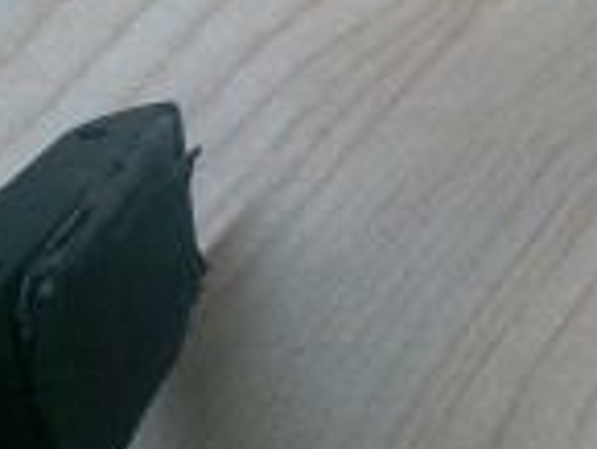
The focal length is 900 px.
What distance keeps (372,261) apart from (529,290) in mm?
19

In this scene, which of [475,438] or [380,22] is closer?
[475,438]

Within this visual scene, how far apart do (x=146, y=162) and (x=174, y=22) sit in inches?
1.74

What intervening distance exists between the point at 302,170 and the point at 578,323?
0.124 feet

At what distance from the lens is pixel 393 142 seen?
111 mm

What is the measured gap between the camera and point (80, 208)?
0.07 m

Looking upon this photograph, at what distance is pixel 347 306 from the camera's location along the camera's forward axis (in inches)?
4.08

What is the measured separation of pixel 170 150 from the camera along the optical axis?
89mm

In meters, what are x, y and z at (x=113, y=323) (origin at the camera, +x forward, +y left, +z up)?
(0.077, 0.015, -0.008)

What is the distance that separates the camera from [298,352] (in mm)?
103

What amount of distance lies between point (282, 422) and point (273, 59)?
46 mm

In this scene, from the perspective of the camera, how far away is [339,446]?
9.8 cm

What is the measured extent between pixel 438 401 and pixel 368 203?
2.5cm

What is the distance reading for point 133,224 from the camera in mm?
79

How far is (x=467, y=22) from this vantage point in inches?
4.55

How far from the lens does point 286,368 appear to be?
102 mm

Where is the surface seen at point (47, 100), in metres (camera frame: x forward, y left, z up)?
(0.120, 0.031, 0.016)

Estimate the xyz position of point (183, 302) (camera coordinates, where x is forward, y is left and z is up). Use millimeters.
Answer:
(100, 12, -8)
